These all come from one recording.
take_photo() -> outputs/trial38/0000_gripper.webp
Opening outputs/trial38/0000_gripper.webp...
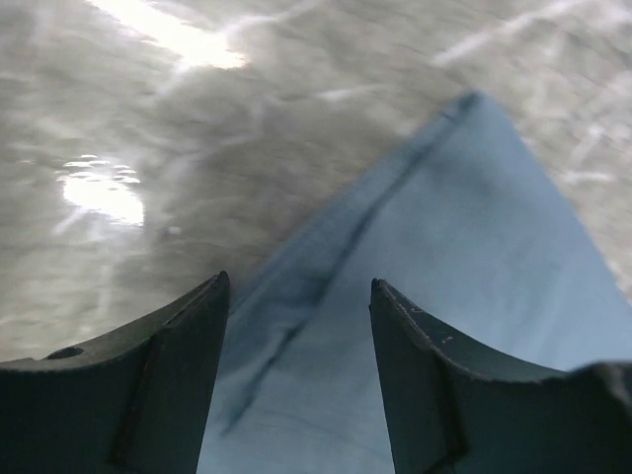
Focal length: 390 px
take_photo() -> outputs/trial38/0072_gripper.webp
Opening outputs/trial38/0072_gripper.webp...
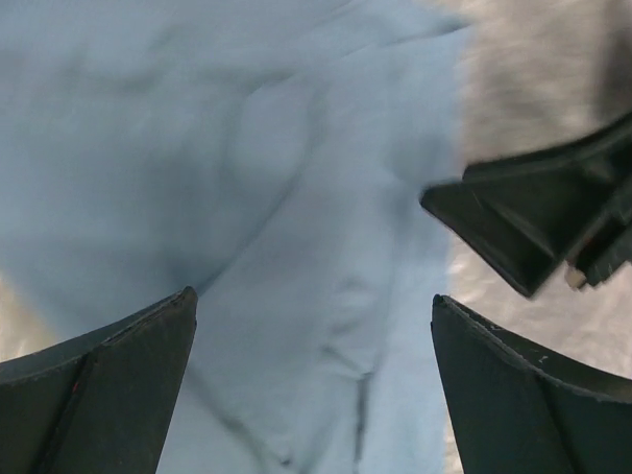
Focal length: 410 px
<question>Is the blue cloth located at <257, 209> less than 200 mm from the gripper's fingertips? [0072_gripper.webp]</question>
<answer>yes</answer>
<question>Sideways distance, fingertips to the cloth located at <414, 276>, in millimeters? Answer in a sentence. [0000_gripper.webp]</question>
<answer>To line the gripper up with the cloth located at <414, 276>, it needs to move 50 mm right.</answer>
